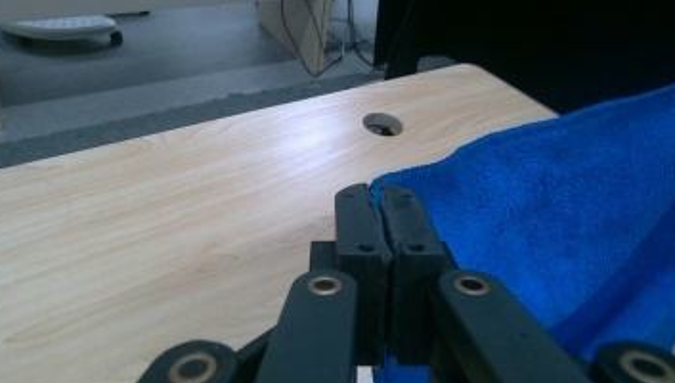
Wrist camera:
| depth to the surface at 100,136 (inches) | 50.5 |
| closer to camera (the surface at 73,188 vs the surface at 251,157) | surface at 73,188 |
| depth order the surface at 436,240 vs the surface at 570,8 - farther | surface at 570,8 |
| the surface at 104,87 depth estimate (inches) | 58.0 |
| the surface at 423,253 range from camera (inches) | 3.1 |
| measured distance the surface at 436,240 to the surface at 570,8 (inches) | 48.5 |
